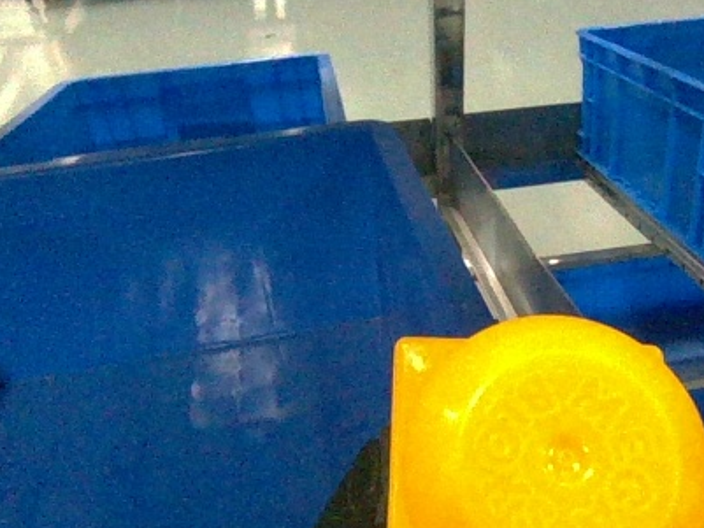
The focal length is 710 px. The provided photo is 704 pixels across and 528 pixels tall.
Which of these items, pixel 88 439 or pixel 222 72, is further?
pixel 222 72

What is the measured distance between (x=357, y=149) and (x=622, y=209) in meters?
0.505

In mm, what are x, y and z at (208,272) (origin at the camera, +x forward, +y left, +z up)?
(554, 108, -7)

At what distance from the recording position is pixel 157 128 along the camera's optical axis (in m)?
0.956

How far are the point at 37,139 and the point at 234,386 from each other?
389mm

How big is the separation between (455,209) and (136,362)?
0.498 m

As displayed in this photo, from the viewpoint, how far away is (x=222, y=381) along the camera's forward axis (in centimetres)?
54.7

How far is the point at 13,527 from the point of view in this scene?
0.460 m

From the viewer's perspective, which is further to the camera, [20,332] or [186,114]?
[186,114]

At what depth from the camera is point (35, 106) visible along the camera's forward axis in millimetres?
804

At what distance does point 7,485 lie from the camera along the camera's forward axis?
0.490 metres

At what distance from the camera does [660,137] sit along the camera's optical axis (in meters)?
0.731

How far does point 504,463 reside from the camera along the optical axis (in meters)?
0.062

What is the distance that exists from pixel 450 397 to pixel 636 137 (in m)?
0.812

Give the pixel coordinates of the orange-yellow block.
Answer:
(546, 486)

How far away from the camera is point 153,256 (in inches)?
21.38

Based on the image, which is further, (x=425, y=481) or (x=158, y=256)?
(x=158, y=256)

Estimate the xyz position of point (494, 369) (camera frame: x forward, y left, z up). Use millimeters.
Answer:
(66, -13, -10)
